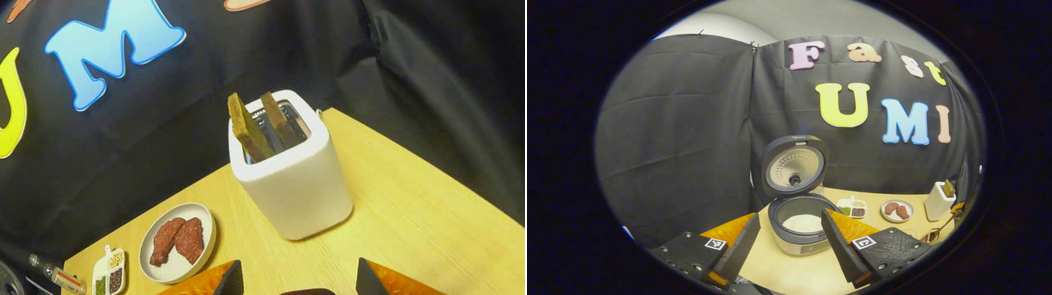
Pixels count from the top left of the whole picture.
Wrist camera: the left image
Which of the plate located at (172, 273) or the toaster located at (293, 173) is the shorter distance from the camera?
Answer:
The toaster.
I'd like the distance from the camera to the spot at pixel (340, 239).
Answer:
About 28.6 centimeters.
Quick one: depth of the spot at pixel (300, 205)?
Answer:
About 27.3 centimeters.
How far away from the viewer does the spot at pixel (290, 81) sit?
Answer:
About 69.7 centimeters.
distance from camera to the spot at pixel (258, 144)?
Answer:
About 26.4 centimeters.
